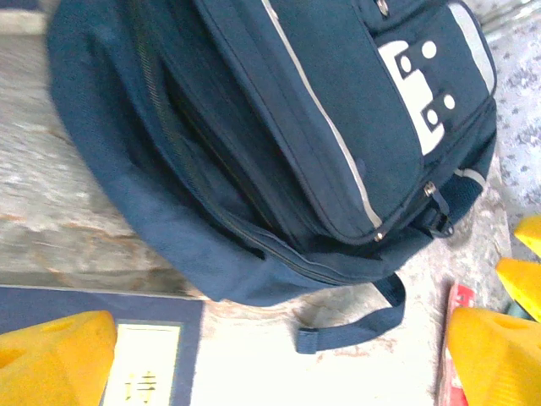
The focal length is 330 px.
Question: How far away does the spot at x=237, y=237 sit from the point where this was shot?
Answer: About 18.7 cm.

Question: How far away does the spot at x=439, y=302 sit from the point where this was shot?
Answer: About 39.8 cm.

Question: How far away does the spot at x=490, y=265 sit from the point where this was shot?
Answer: About 50.2 cm.

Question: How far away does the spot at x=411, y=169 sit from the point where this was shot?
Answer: About 29.2 cm.

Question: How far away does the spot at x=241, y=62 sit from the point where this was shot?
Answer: About 19.4 cm.

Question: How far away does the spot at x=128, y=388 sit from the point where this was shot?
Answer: About 17.1 cm.

